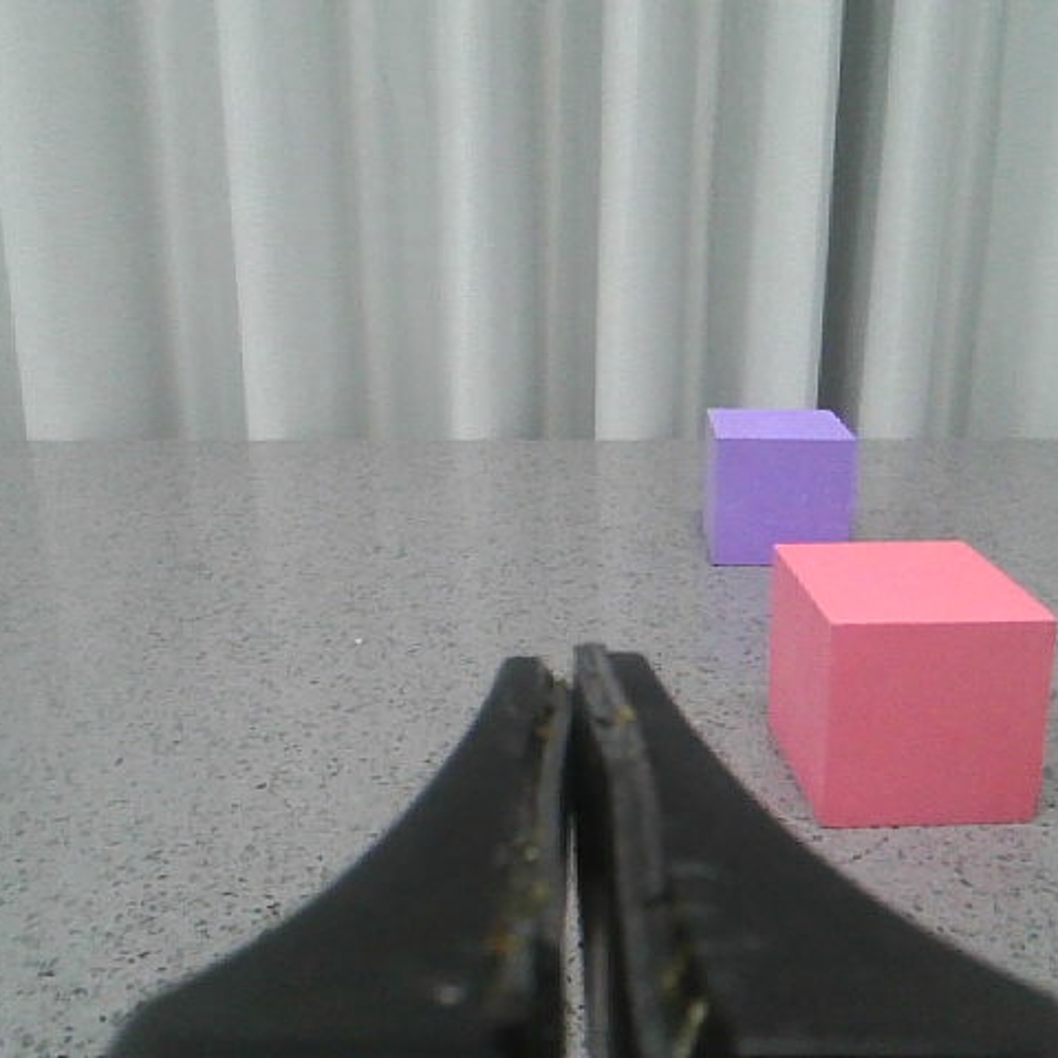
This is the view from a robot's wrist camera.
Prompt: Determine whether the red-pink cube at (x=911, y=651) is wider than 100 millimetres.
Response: No

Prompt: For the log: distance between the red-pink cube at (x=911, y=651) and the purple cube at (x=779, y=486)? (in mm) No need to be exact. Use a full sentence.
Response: The 3D distance between the red-pink cube at (x=911, y=651) and the purple cube at (x=779, y=486) comes to 199 millimetres.

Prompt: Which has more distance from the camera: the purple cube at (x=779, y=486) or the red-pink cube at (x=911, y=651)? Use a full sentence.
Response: Comparing the red-pink cube at (x=911, y=651) with the purple cube at (x=779, y=486), the object at greater depth is the purple cube.

